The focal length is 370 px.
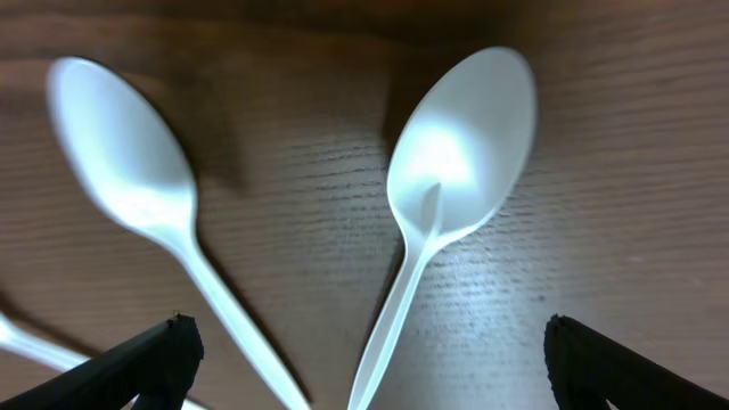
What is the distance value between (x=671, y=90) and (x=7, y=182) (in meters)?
0.22

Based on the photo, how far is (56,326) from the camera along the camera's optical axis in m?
0.16

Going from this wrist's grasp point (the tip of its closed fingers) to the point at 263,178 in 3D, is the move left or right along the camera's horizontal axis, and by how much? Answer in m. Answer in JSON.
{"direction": "left", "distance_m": 0.034}

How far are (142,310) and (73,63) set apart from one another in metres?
0.10

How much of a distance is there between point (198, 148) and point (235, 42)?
3.7 cm

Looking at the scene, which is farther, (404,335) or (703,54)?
(404,335)

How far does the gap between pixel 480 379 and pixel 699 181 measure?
0.11 metres

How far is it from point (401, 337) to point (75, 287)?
136 mm

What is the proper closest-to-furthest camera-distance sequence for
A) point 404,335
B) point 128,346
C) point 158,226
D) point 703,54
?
point 128,346 < point 703,54 < point 158,226 < point 404,335

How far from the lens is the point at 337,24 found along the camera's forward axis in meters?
0.10

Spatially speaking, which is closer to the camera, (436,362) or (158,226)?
(158,226)

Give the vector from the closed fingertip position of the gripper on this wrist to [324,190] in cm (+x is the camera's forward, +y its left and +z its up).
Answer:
(3.1, 1.4, 3.9)

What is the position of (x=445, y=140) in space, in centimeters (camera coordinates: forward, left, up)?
(11.1, -2.3, 1.9)

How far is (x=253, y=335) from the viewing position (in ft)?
0.50

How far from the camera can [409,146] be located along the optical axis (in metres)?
0.11

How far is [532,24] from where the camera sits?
0.10 metres

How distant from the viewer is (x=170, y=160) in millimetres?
120

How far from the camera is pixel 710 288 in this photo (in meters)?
0.14

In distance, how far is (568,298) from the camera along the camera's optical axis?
14.2cm

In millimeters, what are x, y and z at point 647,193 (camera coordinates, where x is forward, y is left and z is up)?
(122, -93, 4)

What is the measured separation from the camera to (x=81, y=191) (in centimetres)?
13.1

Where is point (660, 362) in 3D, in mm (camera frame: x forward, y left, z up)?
(155, -123, -66)

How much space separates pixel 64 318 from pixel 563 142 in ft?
0.69

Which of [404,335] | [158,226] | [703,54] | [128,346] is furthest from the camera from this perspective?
[404,335]

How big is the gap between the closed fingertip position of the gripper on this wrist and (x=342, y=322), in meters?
0.06

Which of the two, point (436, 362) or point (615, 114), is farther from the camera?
point (436, 362)

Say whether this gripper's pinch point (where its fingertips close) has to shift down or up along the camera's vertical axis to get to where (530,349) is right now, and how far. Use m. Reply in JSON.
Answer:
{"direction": "down", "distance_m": 0.026}
